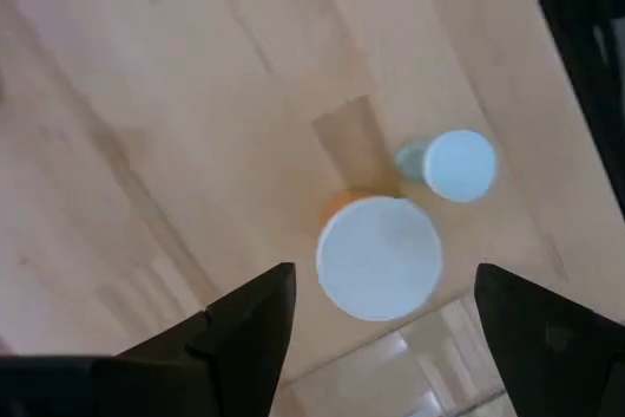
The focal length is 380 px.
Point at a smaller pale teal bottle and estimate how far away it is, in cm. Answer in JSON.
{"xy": [456, 165], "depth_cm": 14.0}
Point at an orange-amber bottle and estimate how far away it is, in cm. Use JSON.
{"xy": [377, 258], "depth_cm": 13.4}
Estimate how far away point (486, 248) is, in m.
0.209
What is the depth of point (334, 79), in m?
0.186
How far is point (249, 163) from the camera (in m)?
0.186
